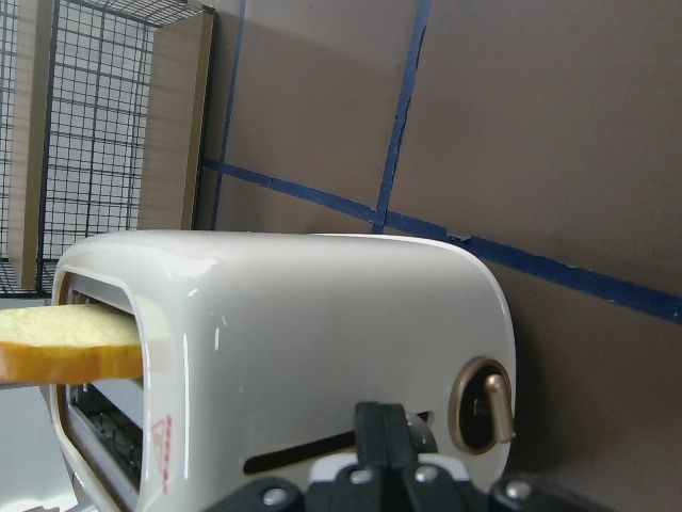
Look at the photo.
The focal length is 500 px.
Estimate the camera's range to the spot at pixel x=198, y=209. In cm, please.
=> about 54.0 cm
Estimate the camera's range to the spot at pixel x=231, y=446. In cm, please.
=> about 14.5 cm
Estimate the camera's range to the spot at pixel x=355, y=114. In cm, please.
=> about 33.9 cm
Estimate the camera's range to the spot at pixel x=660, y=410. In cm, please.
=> about 19.3 cm
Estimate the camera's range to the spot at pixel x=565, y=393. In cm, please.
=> about 22.3 cm
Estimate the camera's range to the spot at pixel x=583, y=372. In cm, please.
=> about 21.7 cm
